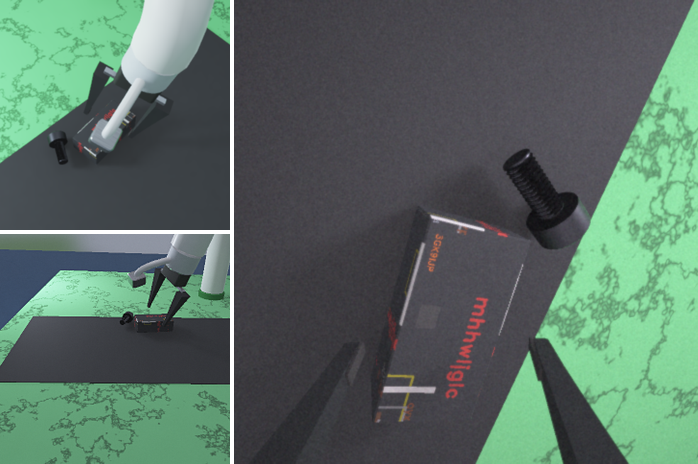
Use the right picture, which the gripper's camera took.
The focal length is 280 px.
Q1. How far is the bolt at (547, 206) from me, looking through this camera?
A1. 14.2 cm

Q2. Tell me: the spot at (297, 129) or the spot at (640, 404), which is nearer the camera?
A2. the spot at (297, 129)

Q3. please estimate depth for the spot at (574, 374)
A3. 21.3 cm

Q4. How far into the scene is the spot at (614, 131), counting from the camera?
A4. 17.1 cm

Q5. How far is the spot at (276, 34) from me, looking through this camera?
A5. 10.8 cm

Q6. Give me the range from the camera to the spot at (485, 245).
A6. 12.4 cm

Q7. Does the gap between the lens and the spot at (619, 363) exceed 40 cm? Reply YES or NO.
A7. NO

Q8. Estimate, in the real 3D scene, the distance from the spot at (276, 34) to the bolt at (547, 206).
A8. 13.6 cm

